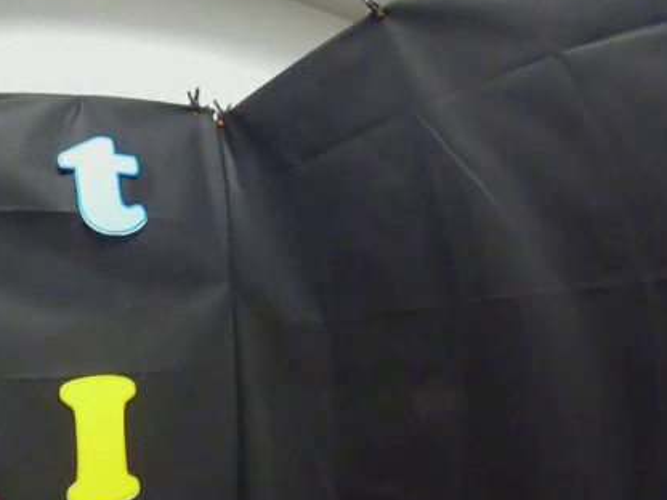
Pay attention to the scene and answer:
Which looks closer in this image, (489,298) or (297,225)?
(489,298)

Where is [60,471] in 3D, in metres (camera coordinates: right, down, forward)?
(-0.455, 0.443, 0.716)

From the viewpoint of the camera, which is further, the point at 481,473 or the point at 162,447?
the point at 162,447

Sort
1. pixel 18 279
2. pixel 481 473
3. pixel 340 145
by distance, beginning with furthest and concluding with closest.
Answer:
1. pixel 340 145
2. pixel 18 279
3. pixel 481 473

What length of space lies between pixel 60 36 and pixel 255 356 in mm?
1049

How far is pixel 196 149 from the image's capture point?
1.177m

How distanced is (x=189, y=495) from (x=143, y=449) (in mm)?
152

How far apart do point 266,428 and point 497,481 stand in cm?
50.1

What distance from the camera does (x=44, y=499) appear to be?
26.72 inches

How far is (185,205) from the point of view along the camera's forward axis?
3.560 ft

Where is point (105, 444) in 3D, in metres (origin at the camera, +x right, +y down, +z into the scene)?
(-0.396, 0.400, 0.789)

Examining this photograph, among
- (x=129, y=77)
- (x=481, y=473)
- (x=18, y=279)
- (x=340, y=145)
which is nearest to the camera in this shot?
(x=481, y=473)

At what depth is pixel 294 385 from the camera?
943 millimetres

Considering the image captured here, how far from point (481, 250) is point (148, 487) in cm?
75.0

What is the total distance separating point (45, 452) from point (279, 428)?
45.1 cm

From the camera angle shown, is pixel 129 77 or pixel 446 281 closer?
pixel 446 281

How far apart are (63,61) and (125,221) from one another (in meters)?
0.548

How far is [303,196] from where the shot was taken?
1.005m

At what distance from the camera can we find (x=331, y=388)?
0.893m

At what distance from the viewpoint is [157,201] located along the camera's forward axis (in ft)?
3.431

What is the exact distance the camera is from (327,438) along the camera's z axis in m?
0.867

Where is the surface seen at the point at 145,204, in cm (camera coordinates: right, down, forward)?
(-38.5, -11.4, 102.3)

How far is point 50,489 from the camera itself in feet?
2.273
